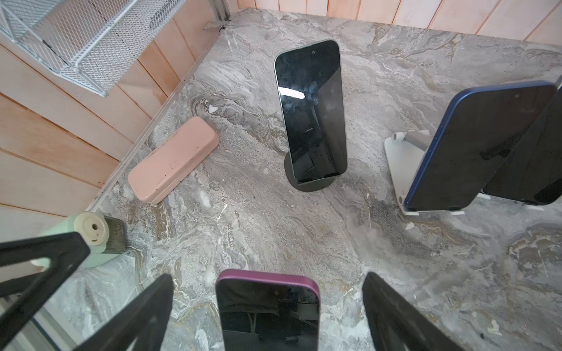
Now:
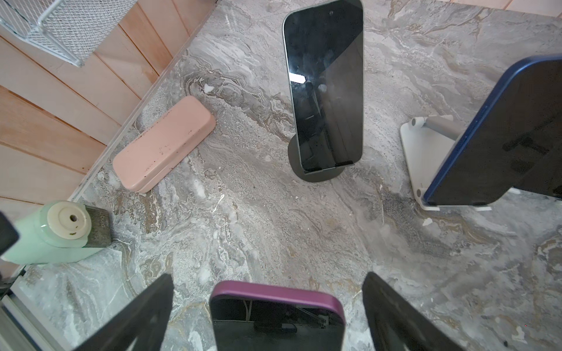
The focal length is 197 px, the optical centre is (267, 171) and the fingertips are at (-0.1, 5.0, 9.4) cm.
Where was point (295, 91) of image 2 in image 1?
[286, 114]
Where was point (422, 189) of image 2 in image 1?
[403, 196]
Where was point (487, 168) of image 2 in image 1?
[454, 177]
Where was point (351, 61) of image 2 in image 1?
[333, 89]
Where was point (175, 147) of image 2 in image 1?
[183, 162]
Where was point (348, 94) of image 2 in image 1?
[332, 115]
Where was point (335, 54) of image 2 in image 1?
[318, 84]
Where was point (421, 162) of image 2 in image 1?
[402, 172]
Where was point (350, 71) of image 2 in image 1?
[332, 97]
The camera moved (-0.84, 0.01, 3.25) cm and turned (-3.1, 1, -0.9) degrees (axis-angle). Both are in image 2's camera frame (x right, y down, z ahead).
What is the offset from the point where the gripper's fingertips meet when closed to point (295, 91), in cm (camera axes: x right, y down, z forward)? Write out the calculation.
Match in image 1: (286, 114)
Lens distortion: small
Corrected for the turn = (286, 114) rotated by (3.1, -1, 0.9) degrees = (284, 103)
Disparity in y = 103 - 91 = 12 px
Pixels from centre = 103 - 171 = -68 px
Depth = (focal length × move down - pixels from centre × move ahead) / disparity = (197 × 0.01 - (-68) × 3.25) / 12 = (1.97 - (-221)) / 12 = 222.97 / 12 = 18.6 cm
Right of the camera ≈ 2.6 cm
Down from the camera ≈ -7.1 cm
Offset = (right, down, depth) - fingertips = (2.6, -7.1, 18.6) - (-0.1, 5.0, 9.4) = (2.7, -12.1, 9.2) cm
Between the fingers? no
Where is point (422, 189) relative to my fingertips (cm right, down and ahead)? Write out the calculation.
Match in image 1: (403, 196)
Lens distortion: small
Corrected for the turn = (403, 196) rotated by (3.1, -1, 0.9) degrees = (397, 187)
Disparity in x = 397 - 422 = -25 px
Pixels from centre = 397 - 267 = 130 px
Depth = (focal length × move right - pixels from centre × move ahead) / disparity = (197 × (-0.84) - 130 × 3.25) / (-25) = (-165.48 - 422.5) / (-25) = -587.98 / (-25) = 23.5 cm
Right of the camera ≈ 18.6 cm
Down from the camera ≈ 2.0 cm
Offset = (right, down, depth) - fingertips = (18.6, 2.0, 23.5) - (-0.1, 5.0, 9.4) = (18.7, -3.0, 14.1) cm
Between the fingers? no
